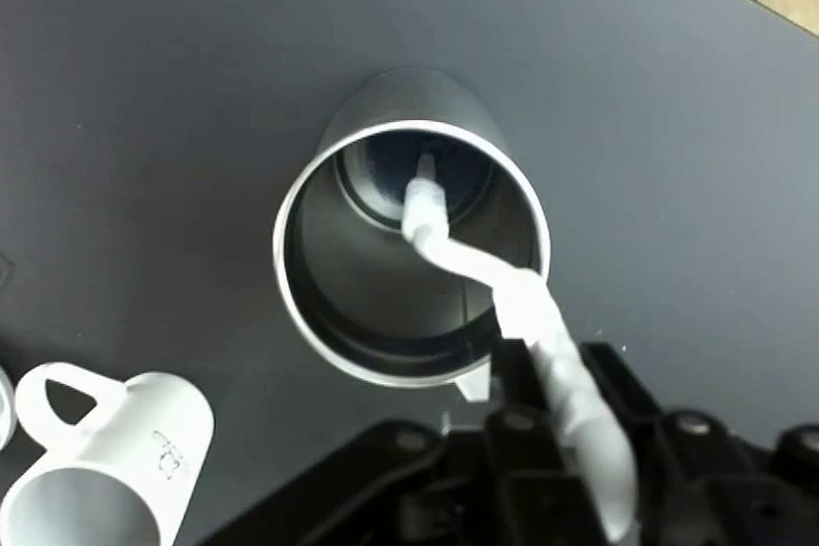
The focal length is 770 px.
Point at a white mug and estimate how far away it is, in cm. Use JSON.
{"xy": [95, 504], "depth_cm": 43.9}
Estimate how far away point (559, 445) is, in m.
0.124
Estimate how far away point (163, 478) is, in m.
0.402
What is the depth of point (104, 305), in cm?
47.9
